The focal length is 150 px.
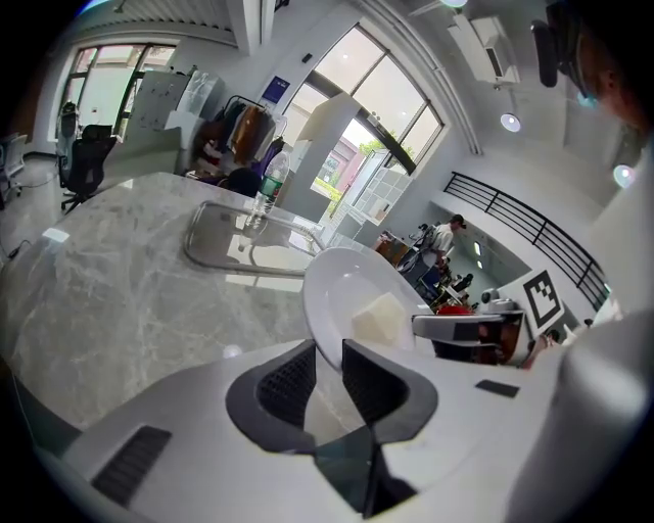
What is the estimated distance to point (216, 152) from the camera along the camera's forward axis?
172.4cm

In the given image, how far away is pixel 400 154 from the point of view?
3.379 metres

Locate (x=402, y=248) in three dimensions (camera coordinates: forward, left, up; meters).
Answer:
(4.337, -2.174, 0.416)

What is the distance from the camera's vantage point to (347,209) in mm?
3270

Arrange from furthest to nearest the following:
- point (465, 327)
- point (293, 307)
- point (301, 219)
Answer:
1. point (301, 219)
2. point (293, 307)
3. point (465, 327)

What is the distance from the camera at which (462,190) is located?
11.815ft

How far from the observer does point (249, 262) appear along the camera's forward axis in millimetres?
272

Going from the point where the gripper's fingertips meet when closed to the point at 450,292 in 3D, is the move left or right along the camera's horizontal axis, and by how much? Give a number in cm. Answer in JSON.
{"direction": "right", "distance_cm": 228.1}

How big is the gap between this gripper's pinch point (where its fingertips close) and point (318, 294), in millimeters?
35

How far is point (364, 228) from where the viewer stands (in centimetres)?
287.9

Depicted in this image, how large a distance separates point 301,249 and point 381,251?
3.828 metres

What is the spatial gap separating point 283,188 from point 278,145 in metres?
1.141

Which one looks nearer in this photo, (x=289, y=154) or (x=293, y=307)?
(x=293, y=307)

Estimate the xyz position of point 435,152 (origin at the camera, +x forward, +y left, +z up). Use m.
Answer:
(3.297, -3.027, 3.138)

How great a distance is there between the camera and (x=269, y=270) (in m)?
0.285

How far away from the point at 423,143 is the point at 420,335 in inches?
216.24

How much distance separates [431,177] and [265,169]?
4506mm

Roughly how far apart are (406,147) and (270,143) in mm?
3536

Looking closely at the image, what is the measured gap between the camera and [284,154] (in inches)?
15.24

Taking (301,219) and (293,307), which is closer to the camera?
(293,307)

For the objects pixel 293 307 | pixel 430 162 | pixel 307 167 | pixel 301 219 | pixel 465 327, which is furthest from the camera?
pixel 430 162

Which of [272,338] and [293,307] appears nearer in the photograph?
[272,338]

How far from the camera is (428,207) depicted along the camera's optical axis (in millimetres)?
4405

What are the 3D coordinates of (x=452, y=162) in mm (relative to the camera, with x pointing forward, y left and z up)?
(3610, -3918, 3193)

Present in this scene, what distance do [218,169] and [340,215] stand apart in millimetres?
2577

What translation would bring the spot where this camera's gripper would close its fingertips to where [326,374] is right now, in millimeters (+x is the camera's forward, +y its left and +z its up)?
(64, 12, -92)

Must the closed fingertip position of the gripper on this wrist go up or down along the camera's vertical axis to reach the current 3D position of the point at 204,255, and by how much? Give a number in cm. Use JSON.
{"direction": "up", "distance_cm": 6.5}
